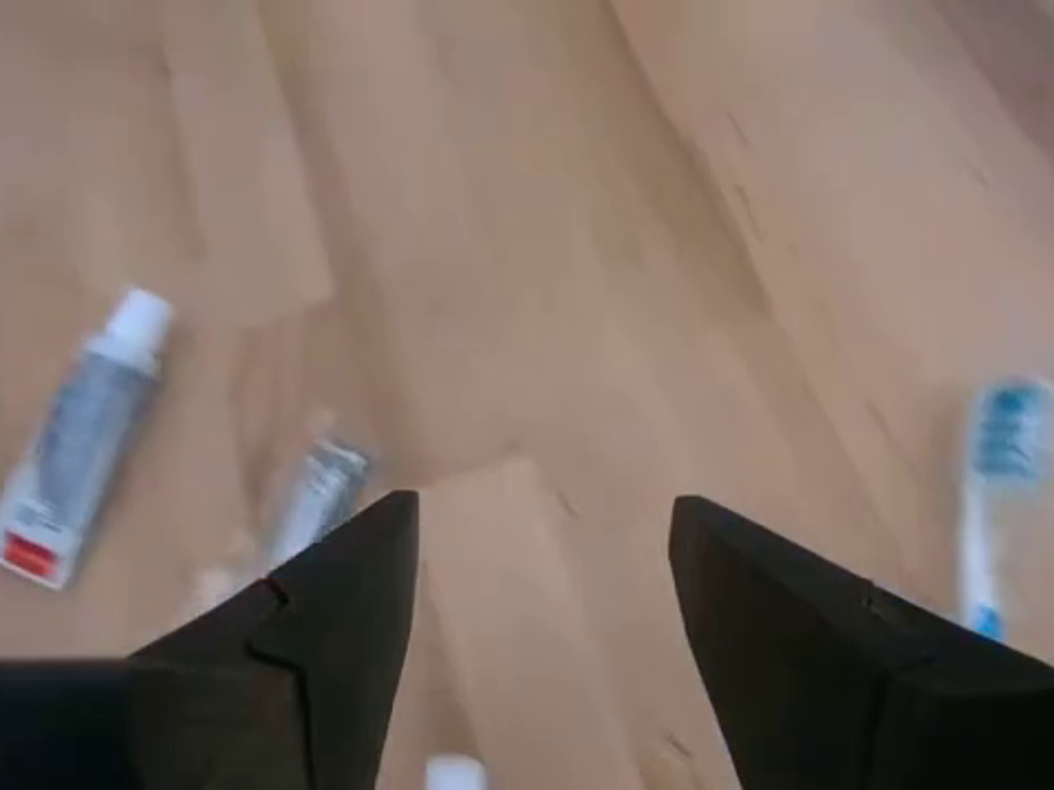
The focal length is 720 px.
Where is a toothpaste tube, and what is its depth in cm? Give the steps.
Position in the image: (29, 537)
Endpoints: (14, 570), (152, 294)
Span in the image = √((152 − 14)² + (570 − 294)²) = 309 px
True span ≈ 10.1 cm
Depth = focal length × true span / span in the image = 720 × 10.1 / 309 = 23.5 cm
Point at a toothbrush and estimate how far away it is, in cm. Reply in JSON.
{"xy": [1011, 440], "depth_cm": 19.7}
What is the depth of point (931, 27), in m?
0.270
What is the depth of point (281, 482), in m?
0.237
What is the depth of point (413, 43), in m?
0.298
